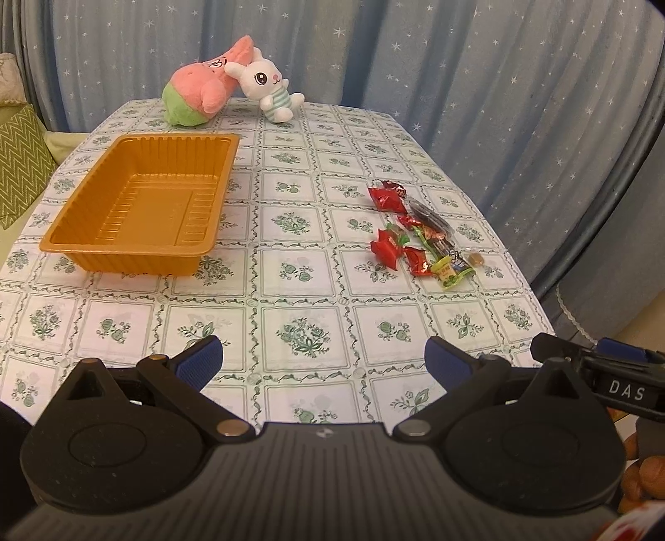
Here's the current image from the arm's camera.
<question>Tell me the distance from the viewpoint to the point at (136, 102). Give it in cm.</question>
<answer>66.2 cm</answer>
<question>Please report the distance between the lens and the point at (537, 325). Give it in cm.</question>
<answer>36.8 cm</answer>
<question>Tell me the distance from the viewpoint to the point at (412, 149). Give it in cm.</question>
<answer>67.8 cm</answer>
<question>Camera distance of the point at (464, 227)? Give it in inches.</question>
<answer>19.7 in</answer>
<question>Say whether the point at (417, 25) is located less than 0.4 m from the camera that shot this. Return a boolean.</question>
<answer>false</answer>
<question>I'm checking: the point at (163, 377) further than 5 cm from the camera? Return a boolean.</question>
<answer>true</answer>
